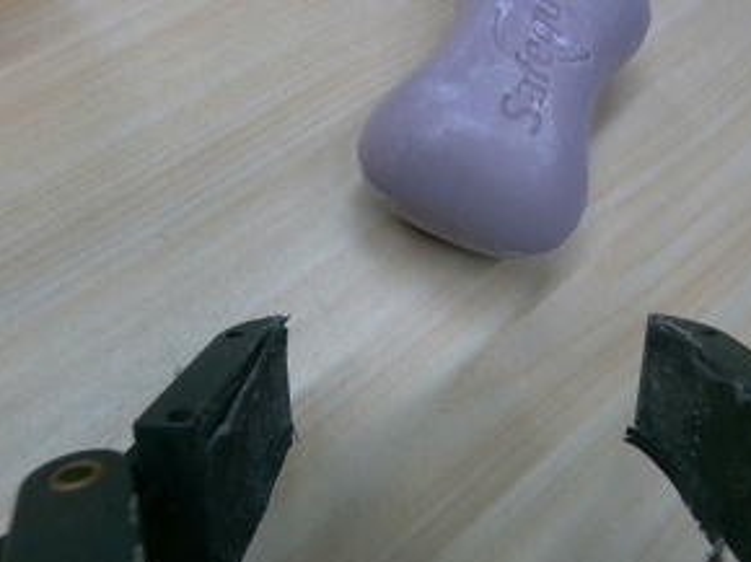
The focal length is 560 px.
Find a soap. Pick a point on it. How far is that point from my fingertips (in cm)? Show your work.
Where the fingertips would meet: at (470, 348), depth ≈ 11.4 cm
Soap: at (508, 123), depth ≈ 11.0 cm
Ahead = object depth - fingertip depth = 11.0 - 11.4 = -0.4 cm
Right of the fingertips ≈ 0.7 cm
Down from the fingertips ≈ -4.4 cm
Total distance = sqrt(ahead^2 + right^2 + down^2) = sqrt((-0.4)^2 + 0.7^2 + (-4.4)^2) = 4.5 cm
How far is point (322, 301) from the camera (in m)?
0.125
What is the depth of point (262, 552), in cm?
10.5
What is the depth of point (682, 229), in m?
0.147
